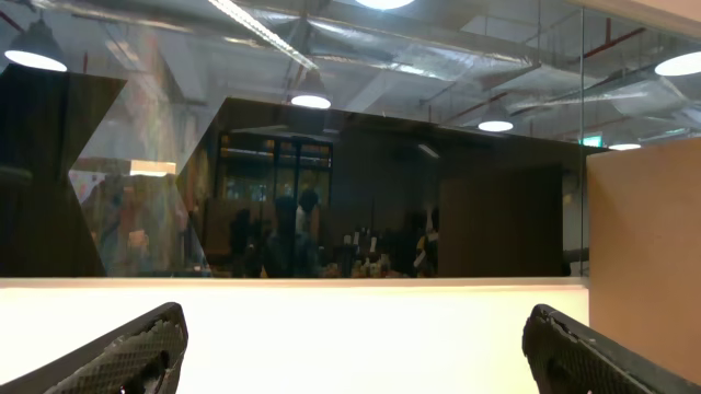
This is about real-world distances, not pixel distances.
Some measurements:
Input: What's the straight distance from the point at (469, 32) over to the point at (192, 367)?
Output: ~111 centimeters
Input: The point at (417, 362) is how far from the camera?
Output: ~89 centimeters
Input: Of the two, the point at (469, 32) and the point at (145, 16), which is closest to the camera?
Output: the point at (145, 16)
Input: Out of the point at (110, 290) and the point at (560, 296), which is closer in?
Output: the point at (110, 290)
